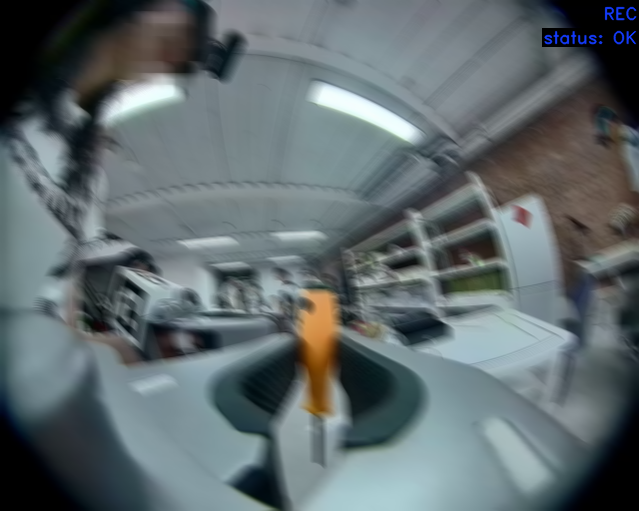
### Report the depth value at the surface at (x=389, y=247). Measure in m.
3.28 meters

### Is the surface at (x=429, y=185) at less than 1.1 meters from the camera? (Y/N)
N

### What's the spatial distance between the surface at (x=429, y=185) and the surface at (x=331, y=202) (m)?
1.99 meters

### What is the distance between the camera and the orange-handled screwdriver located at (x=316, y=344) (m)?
0.10 meters

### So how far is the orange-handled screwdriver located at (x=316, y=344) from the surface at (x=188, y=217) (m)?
3.75 meters

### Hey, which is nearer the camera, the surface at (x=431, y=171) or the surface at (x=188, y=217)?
the surface at (x=431, y=171)

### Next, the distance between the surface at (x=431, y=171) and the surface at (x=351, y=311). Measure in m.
4.02 meters

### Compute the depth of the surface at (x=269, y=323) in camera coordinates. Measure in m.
0.16 meters

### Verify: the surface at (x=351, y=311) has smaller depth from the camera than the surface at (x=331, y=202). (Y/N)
N

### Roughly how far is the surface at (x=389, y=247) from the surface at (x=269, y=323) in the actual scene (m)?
3.57 meters

